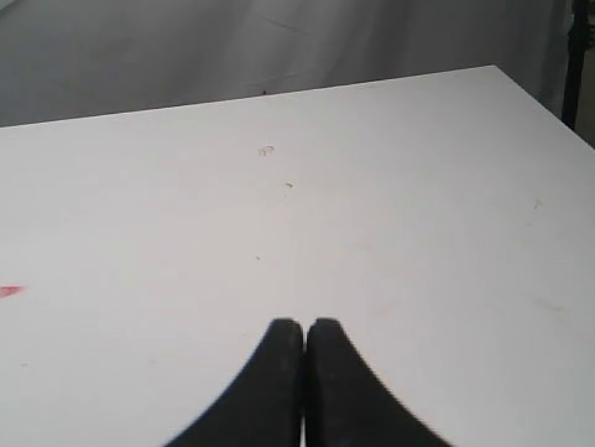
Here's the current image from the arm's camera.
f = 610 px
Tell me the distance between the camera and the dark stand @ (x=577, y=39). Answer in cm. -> The dark stand @ (x=577, y=39) has a depth from the camera of 94.0 centimetres.
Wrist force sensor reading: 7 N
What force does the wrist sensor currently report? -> The wrist sensor reports a force of 7 N.
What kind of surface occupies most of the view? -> Most of the view is occupied by a white tabletop with a few small marks on it.
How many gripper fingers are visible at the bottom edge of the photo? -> Two gripper fingers.
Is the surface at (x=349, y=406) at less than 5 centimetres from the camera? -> No.
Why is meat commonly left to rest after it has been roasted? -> Resting allows the meat to retain more of its juices when it is carved.
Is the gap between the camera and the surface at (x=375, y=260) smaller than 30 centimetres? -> No.
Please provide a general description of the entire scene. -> The photo shows a largely empty white table bearing a few small stains and specks, including a reddish mark at the left edge. The dark fingers of a gripper extend into view from the bottom. A plain grey background lies beyond the table, and a black upright pole stands near the top right corner.
